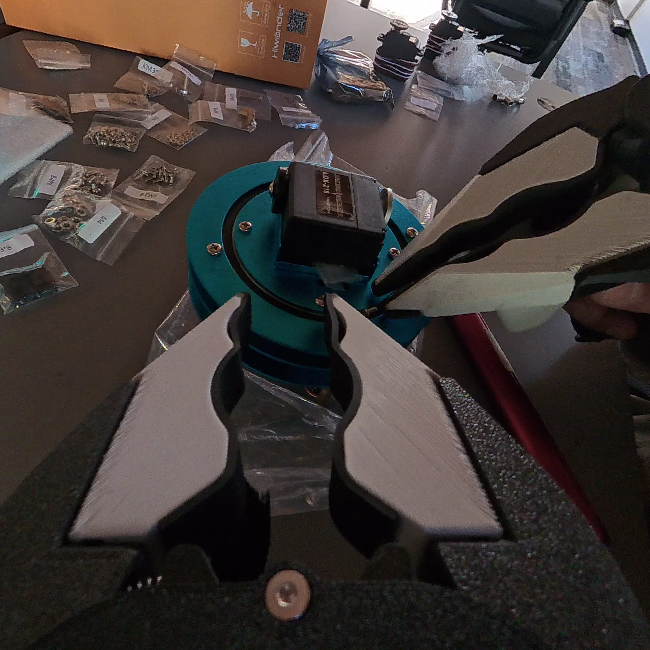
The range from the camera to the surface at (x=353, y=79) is 419 mm.
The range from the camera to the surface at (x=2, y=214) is 237 mm.
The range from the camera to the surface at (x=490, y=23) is 1930 mm.
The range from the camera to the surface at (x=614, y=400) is 286 mm.
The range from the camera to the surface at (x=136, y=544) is 58 mm.
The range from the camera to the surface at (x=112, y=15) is 354 mm.
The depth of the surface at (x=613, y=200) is 152 mm.
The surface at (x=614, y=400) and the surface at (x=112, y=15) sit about 511 mm from each other.
